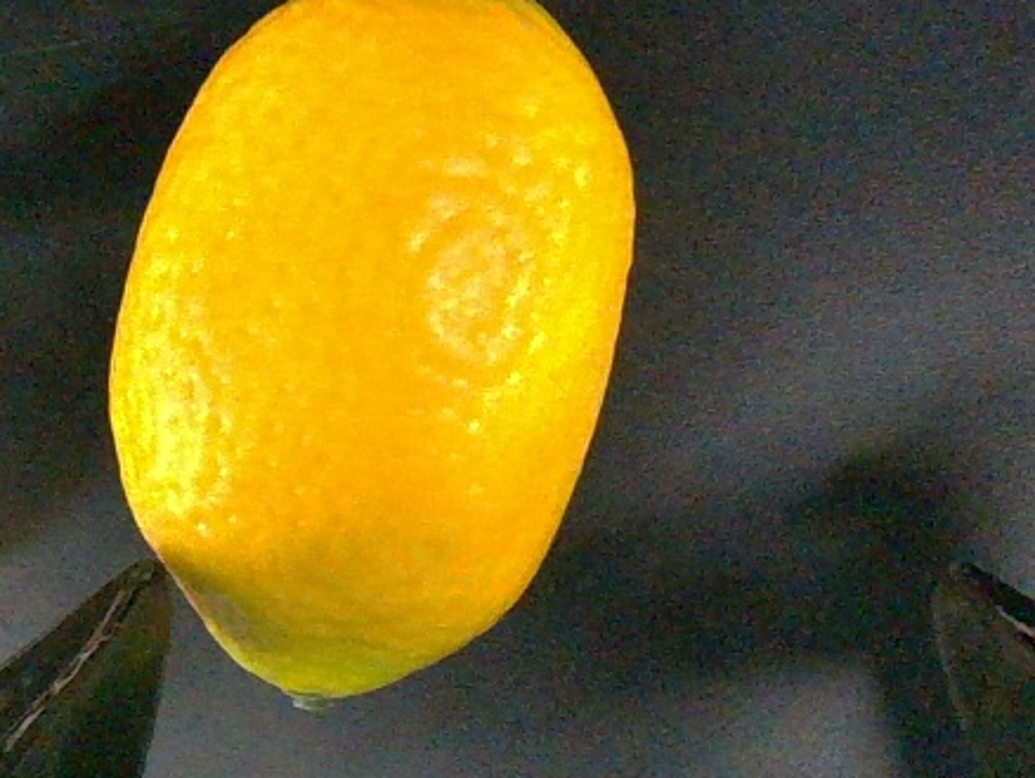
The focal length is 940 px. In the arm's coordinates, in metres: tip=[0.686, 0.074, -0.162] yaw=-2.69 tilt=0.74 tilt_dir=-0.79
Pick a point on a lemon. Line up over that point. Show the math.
Lemon: pixel (374, 318)
Going straight down, the gripper lands at: (542, 598)
Offset right in the picture ≈ -0.010 m
Offset up in the picture ≈ 0.026 m
Picture right, in the arm's axes = (cos(yaw), sin(yaw)) = (cos(-2.69), sin(-2.69)) = (-0.900, -0.436)
Picture up, in the arm's axes = (-sin(yaw), cos(yaw)) = (0.436, -0.900)
Move = offset right * picture right + offset up * picture up = -0.010 * (-0.900, -0.436) + 0.026 * (0.436, -0.900) = (0.020, -0.019) m
Goal = tip + move = (0.686, 0.074) + (0.020, -0.019) = (0.706, 0.055) m
Distance to move = sqrt(0.020^2 + (-0.019)^2) = 0.028 m
Lined up already (within 0.02 m)? 0.028 >= 0.02, so no
